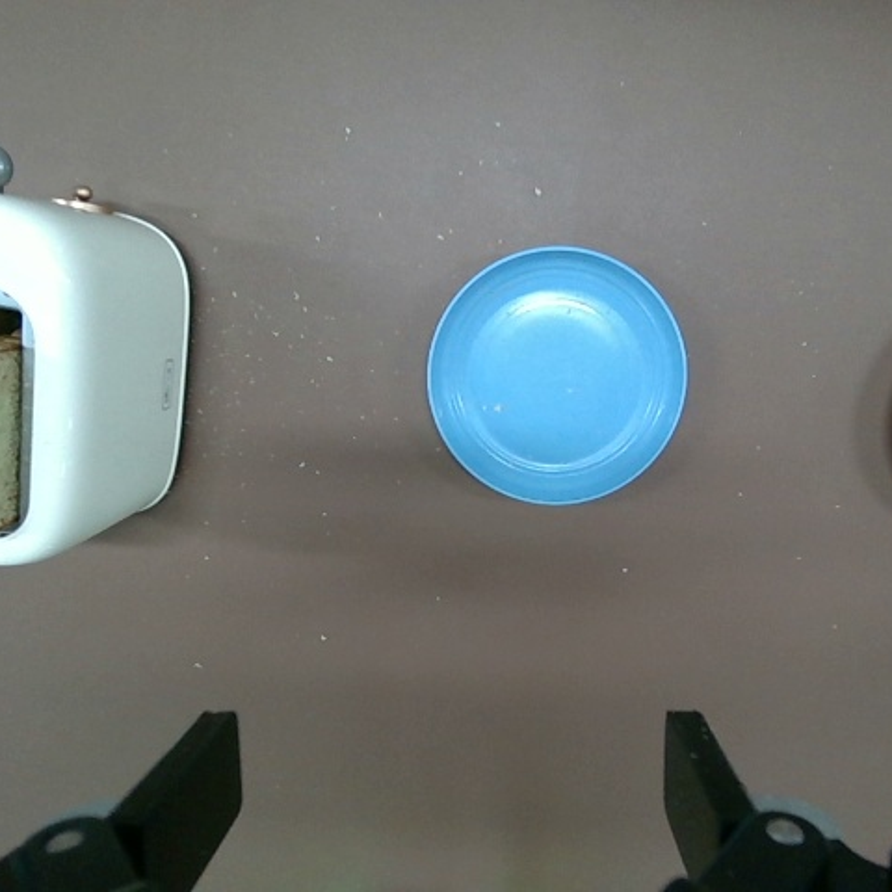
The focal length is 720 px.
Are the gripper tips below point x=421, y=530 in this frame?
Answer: Yes.
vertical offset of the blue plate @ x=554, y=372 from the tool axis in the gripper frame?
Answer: It's 9.0cm up in the gripper's frame.
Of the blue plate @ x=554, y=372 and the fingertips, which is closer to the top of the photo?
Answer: The blue plate @ x=554, y=372 is nearer the top of the photo than the fingertips.
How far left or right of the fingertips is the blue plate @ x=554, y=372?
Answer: Probably 5.2cm to the right.
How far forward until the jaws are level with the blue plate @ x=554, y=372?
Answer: Looks like 41.4cm.
